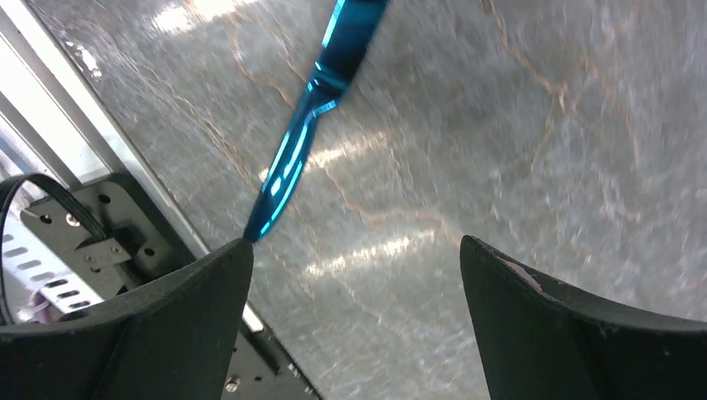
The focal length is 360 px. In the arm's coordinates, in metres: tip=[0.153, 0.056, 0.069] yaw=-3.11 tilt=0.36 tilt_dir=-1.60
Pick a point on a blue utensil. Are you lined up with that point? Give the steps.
Blue utensil: pixel (347, 42)
Going straight down, the gripper lands at: (352, 178)
Offset right in the picture ≈ -0.002 m
Offset up in the picture ≈ 0.071 m
Picture right, in the arm's axes = (cos(yaw), sin(yaw)) = (cos(-3.11), sin(-3.11)) = (-1.000, -0.032)
Picture up, in the arm's axes = (-sin(yaw), cos(yaw)) = (0.032, -1.000)
Move = offset right × picture right + offset up × picture up = -0.002 × (-1.000, -0.032) + 0.071 × (0.032, -1.000) = (0.004, -0.071) m
New position = tip + move = (0.153, 0.056) + (0.004, -0.071) = (0.157, -0.015) m
Distance to move = √(0.004² + (-0.071)²) = 0.071 m
Lined up (within 0.02 m)? 0.071 ≥ 0.02, so no
